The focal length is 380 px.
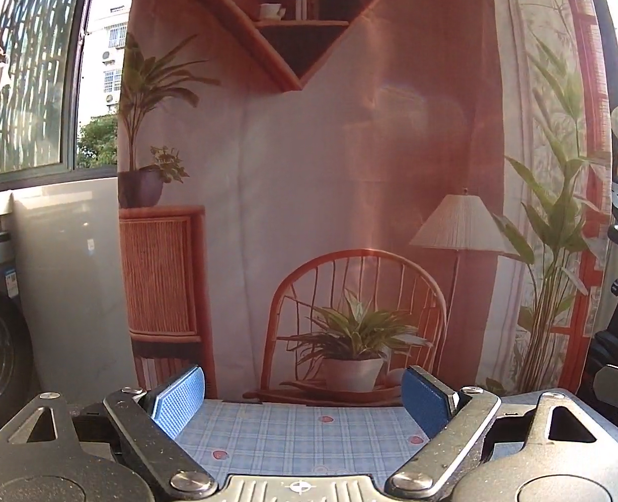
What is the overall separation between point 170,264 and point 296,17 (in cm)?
59.2

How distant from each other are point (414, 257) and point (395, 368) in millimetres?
264

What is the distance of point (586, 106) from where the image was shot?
72.7 cm

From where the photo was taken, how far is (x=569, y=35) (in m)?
0.695

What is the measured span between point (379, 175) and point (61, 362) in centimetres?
131.5

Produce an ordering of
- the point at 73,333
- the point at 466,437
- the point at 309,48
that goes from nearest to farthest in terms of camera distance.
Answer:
1. the point at 466,437
2. the point at 309,48
3. the point at 73,333

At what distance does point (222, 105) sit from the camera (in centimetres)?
71.6

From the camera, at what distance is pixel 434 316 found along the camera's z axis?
2.649 feet

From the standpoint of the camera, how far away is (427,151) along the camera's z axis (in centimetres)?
74.0

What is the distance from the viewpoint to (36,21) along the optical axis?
1.156 meters

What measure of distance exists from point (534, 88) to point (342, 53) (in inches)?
18.27

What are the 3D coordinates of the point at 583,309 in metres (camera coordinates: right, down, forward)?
(0.748, 0.142, 0.815)

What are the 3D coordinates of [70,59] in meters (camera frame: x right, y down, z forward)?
(-0.896, -0.757, 1.088)

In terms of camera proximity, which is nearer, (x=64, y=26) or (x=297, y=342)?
(x=297, y=342)

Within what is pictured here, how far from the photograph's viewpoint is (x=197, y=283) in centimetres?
77.2

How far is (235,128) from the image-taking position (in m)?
0.725

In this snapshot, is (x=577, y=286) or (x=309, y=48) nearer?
(x=309, y=48)
